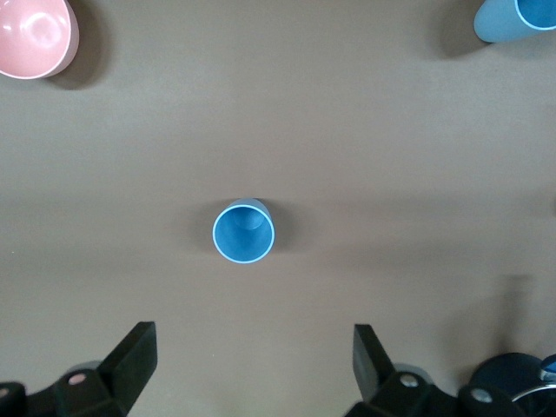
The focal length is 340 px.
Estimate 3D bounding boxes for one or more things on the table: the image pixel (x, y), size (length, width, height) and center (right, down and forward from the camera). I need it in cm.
blue cup: [243, 233]; [8.6, 7.4, 9.8]; [-4.8, 2.1, 48.6] cm

